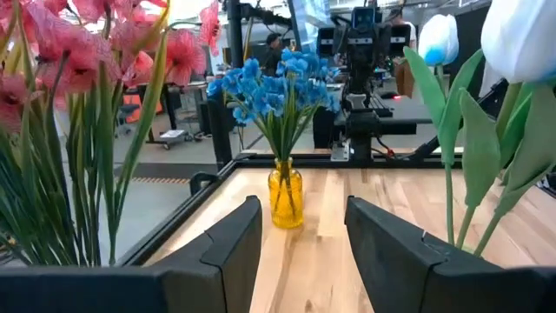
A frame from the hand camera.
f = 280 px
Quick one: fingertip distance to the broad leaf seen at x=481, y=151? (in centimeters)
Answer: Close to 10.5cm.
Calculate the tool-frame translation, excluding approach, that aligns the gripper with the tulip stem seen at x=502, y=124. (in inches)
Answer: Go 4.3in right and 0.8in up.
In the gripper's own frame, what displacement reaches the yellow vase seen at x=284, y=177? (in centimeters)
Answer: Go 0.4cm left, 15.1cm down and 37.4cm forward.
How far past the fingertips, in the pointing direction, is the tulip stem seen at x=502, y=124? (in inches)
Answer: 2.0in along the approach axis.
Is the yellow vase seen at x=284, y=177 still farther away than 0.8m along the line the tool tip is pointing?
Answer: No
